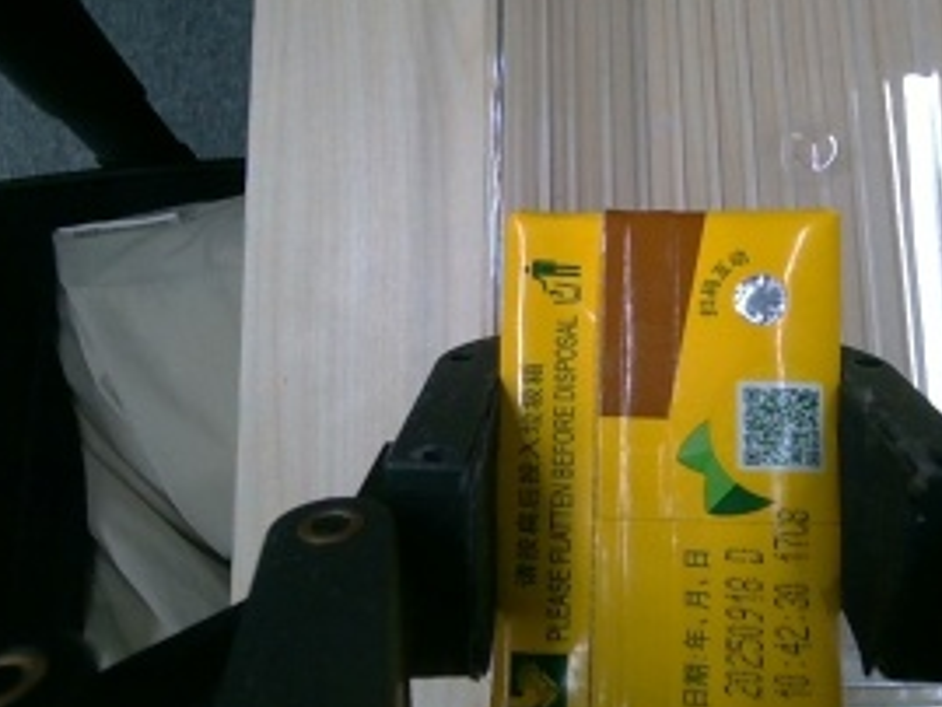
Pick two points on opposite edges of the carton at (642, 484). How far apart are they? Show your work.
True span: about 3.2 cm
Edges: (499, 484), (838, 484)
Span in the image = 838 - 499 = 339 px
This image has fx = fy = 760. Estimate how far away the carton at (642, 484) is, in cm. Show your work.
Distance = focal length * true span / span in the image = 760 * 3.2 / 339 = 7.2 cm
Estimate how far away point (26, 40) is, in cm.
36.4
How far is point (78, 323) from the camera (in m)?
0.31
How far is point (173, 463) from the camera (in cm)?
30.6
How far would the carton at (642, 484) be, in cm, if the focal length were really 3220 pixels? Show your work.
Distance = focal length * true span / span in the image = 3220 * 3.2 / 339 = 30.4 cm
